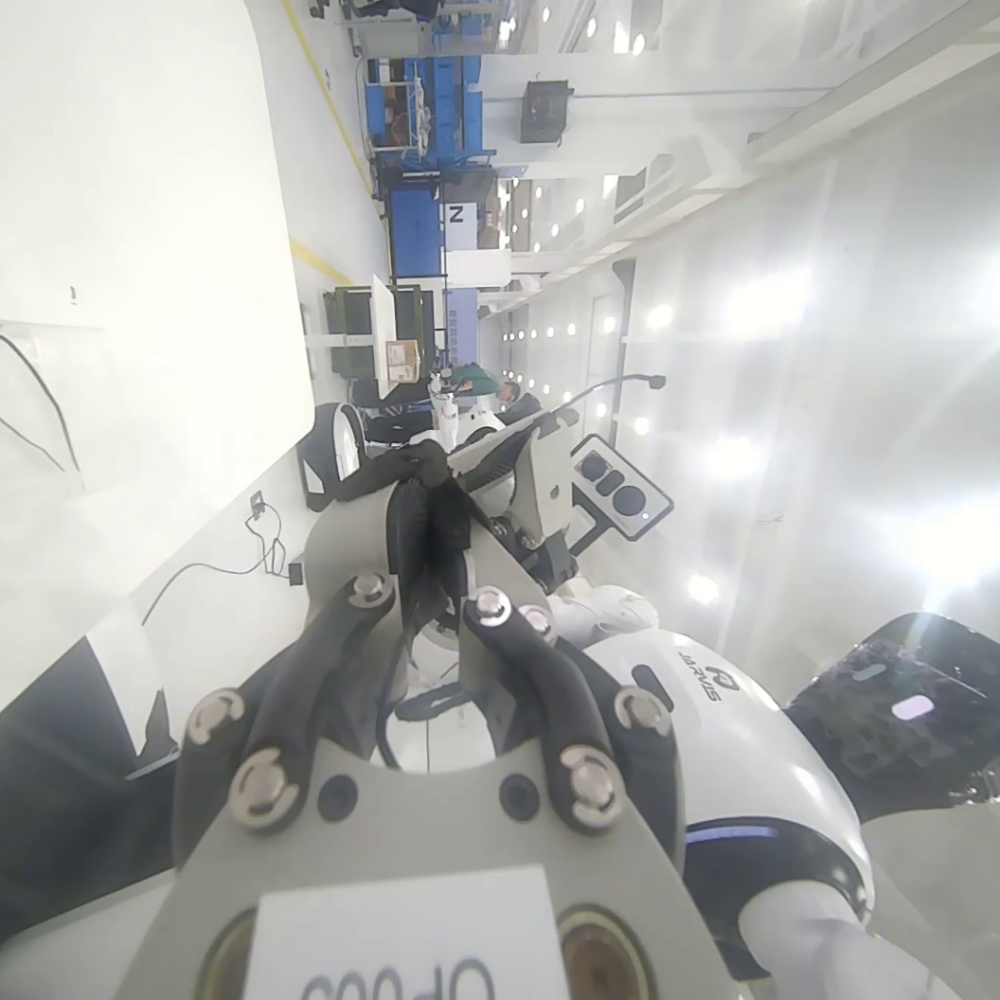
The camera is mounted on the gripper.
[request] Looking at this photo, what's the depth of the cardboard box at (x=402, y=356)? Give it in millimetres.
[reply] Somewhere near 2587 millimeters.
